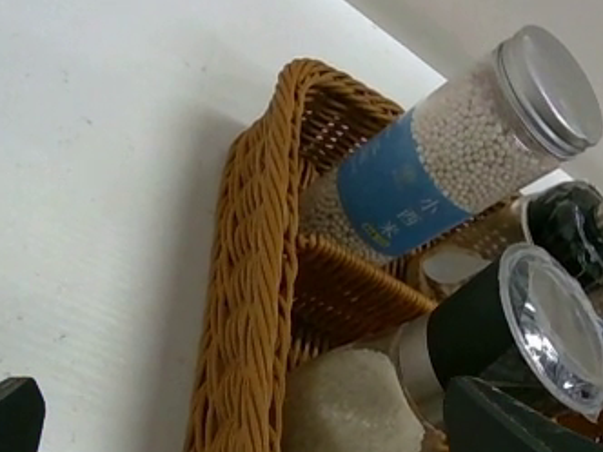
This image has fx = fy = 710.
Input: Find out if the spot at (x=115, y=62) is farther than 15 cm from the camera
Reply YES or NO.
Output: YES
Input: Work out which of the spot at (x=413, y=387) and the spot at (x=295, y=175) is closer to the camera.
Output: The spot at (x=413, y=387)
Input: farther from camera: the spot at (x=84, y=407) than the spot at (x=49, y=15)? Reply YES or NO.
Output: NO
Input: The spot at (x=93, y=93) is less than 70 cm from camera, true? Reply YES or NO.
Output: YES
Input: how far away is the spot at (x=213, y=211) from the camera in this shot
(Unit: cm)
Output: 36.7 cm
Input: Distance from the spot at (x=93, y=93) to the spot at (x=115, y=62) in cm?
Output: 3.0 cm
Input: Could you work out the distance between the spot at (x=84, y=407) and the spot at (x=413, y=387) in cm?
Output: 12.6 cm
